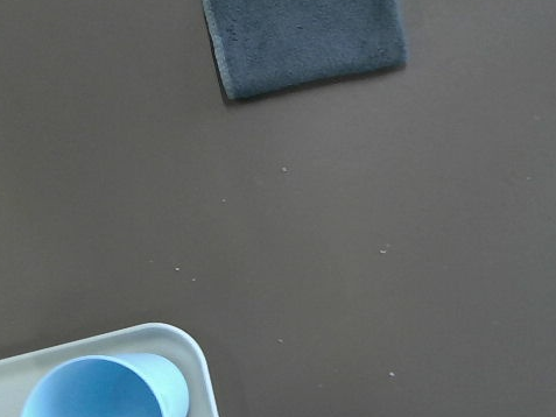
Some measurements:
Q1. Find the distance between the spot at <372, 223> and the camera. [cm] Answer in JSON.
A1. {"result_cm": 34.7}

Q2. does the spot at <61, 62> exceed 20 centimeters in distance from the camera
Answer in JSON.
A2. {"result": true}

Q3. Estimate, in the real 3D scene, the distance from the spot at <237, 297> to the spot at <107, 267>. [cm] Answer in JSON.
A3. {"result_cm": 8.9}

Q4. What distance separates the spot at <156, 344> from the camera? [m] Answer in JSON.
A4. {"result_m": 0.346}

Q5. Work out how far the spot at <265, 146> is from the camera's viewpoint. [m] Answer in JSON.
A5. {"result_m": 0.360}

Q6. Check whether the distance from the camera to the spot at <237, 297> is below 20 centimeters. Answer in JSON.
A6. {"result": false}

